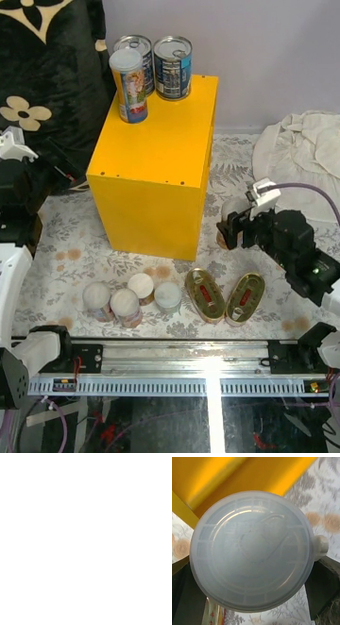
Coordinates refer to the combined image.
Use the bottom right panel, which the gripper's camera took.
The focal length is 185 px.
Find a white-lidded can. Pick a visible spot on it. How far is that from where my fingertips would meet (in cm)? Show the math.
Where the fingertips would meet: at (257, 546), depth ~ 14.9 cm
White-lidded can: at (252, 549), depth ~ 9.2 cm
Ahead = object depth - fingertip depth = 9.2 - 14.9 = -5.7 cm
Right of the fingertips ~ -0.2 cm
Down from the fingertips ~ -0.6 cm
Straight-line distance = sqrt(ahead**2 + right**2 + down**2) = sqrt((-5.7)**2 + (-0.2)**2 + (-0.6)**2) = 5.7 cm
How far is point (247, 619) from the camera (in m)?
0.292
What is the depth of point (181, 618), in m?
0.086
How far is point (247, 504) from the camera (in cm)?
9.9
